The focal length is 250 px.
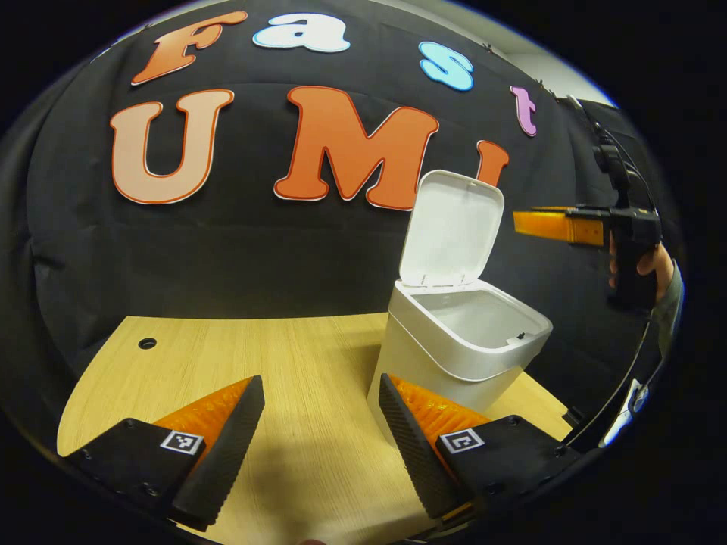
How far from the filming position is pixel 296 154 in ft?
1.54

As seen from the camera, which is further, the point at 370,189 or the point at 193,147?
the point at 370,189

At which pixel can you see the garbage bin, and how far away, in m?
(441,364), 0.258 m

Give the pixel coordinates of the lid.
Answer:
[452, 227]

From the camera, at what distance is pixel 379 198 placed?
615mm

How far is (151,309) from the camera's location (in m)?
0.50

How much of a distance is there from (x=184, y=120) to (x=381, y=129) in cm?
47.0

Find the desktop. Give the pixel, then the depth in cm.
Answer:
[289, 364], 55.7 cm

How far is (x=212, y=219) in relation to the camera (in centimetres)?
46.6

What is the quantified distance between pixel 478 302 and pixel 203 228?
0.65 m

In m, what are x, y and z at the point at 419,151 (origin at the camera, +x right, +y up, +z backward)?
(0.168, 0.371, -0.576)

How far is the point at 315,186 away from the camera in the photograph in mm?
530

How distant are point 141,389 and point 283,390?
0.34 metres

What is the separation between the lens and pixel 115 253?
1.221 feet

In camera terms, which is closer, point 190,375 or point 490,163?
point 190,375

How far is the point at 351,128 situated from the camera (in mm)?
480

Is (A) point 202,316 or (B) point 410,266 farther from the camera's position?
(A) point 202,316

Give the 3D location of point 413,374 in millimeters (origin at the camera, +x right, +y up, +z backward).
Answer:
(79, -166, -319)

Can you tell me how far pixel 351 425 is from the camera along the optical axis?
0.41 meters

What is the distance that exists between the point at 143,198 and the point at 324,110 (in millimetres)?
484
